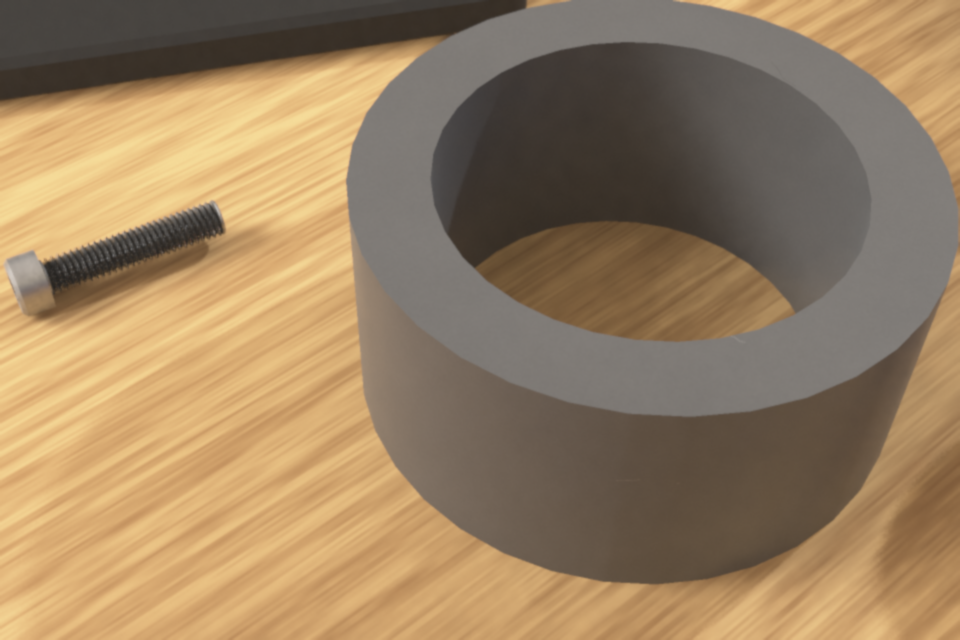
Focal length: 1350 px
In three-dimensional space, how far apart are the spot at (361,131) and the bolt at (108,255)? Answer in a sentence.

A straight line from the spot at (361,131) to the bolt at (108,255) would be 0.067 m long.

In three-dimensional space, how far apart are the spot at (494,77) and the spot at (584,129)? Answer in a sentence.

A straight line from the spot at (494,77) to the spot at (584,129) would be 0.030 m long.

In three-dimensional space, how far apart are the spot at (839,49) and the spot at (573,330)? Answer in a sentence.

A straight line from the spot at (839,49) to the spot at (573,330) would be 0.163 m long.

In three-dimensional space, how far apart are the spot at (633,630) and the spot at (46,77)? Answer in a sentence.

A straight line from the spot at (633,630) to the spot at (46,77) would be 0.189 m long.

